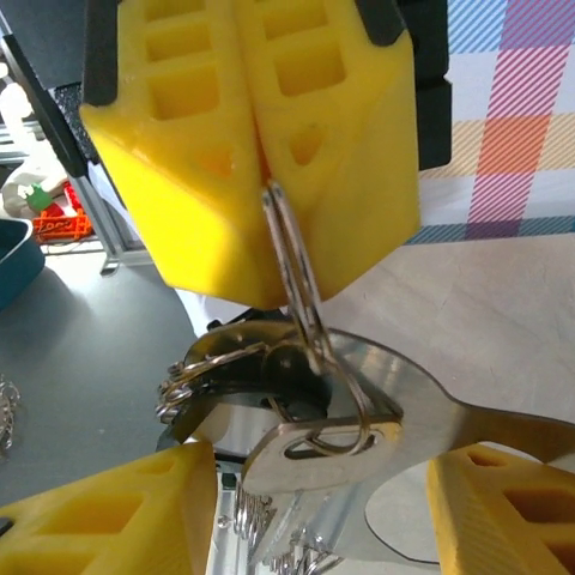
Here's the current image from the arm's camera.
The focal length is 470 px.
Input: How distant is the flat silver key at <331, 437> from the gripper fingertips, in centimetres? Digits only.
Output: 1.5
